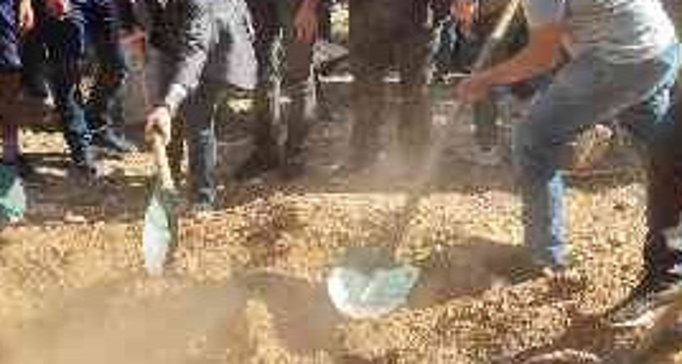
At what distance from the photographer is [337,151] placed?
720 centimetres

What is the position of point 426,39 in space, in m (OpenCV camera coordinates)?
(0.42, -0.71, 6.22)

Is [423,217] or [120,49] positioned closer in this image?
[423,217]

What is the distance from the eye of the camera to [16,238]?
5.44 meters

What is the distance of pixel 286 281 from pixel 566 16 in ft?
4.89

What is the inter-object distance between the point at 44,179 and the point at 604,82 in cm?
335

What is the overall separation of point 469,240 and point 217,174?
6.66ft

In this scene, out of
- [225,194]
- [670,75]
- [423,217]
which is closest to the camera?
[670,75]

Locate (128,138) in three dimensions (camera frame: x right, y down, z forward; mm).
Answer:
(-1244, -257, 7427)

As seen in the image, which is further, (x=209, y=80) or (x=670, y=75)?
(x=209, y=80)

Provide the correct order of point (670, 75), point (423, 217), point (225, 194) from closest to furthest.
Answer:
point (670, 75) → point (423, 217) → point (225, 194)

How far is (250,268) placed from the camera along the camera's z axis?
16.6 feet

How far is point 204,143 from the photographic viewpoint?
580cm

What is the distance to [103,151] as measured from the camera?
277 inches

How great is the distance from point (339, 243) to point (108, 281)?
0.94m

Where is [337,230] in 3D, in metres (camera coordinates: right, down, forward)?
(-0.01, 0.20, 5.19)

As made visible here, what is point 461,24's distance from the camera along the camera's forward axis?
6279 millimetres

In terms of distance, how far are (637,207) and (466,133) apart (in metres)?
1.75

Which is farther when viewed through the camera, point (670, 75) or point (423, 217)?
point (423, 217)

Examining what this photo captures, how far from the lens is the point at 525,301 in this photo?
457 centimetres

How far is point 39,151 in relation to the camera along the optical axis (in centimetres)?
718

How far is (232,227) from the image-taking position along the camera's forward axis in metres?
5.34

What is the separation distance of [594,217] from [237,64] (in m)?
1.80
